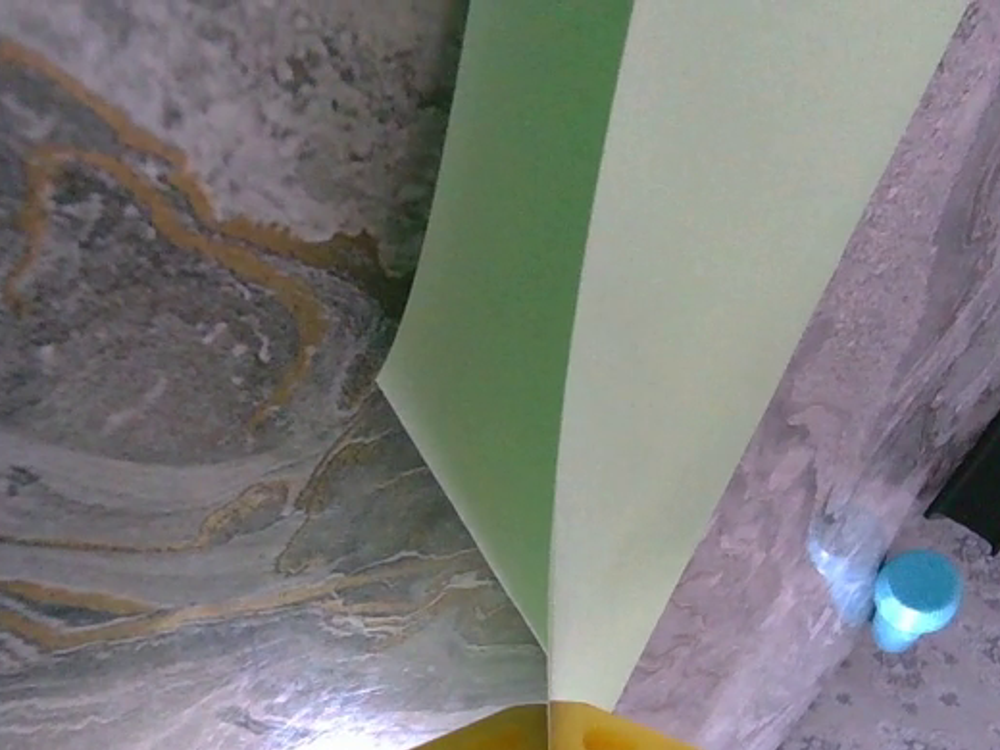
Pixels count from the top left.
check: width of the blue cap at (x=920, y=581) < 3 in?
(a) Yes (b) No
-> (a) Yes
